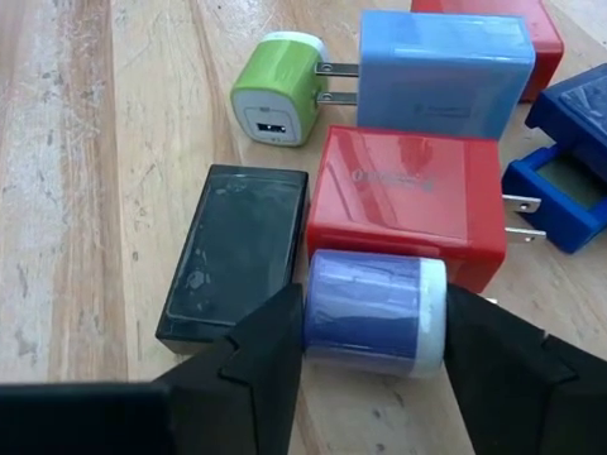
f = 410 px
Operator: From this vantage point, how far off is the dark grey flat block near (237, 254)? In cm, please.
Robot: 12.2
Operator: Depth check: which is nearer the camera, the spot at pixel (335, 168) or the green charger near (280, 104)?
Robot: spot at pixel (335, 168)
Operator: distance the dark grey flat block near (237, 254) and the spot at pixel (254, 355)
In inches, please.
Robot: 2.3
